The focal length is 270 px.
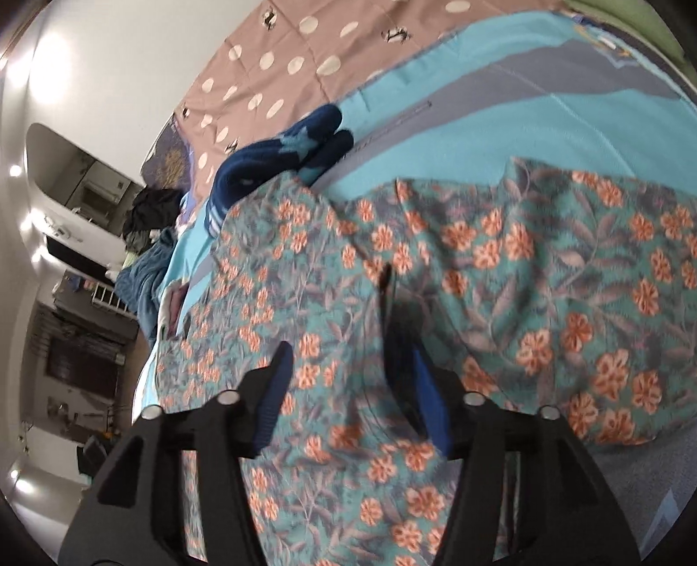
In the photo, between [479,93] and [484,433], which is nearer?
[484,433]

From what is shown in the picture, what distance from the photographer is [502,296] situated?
11.6cm

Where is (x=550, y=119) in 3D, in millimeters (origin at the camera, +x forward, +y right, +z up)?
(136, 158, 126)

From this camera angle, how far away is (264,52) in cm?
67.0

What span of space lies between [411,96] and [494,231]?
1.282ft

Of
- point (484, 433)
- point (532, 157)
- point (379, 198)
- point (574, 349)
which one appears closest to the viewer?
point (484, 433)

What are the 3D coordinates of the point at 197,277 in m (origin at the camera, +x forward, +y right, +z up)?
(0.543, -0.341, 0.011)

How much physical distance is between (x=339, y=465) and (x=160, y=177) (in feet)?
5.201

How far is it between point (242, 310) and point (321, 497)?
0.198 metres

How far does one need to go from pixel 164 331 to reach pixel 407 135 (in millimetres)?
546

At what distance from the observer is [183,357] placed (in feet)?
1.079

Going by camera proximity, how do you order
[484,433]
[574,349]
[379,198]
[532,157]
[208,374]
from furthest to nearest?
[208,374]
[379,198]
[532,157]
[574,349]
[484,433]

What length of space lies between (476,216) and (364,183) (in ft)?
0.366

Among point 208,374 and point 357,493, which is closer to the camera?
point 357,493

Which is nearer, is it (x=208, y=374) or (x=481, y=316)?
(x=481, y=316)

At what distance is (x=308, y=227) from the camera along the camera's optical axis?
24.1cm

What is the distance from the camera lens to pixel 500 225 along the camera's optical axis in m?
0.130

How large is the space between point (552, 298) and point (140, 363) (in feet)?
13.613

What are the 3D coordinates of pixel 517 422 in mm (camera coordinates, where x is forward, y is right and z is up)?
(64, 53, -44)

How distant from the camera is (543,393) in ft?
0.284

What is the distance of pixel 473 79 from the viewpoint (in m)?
0.232

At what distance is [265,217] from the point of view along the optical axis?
26.8 centimetres

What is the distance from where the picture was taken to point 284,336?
0.698 feet
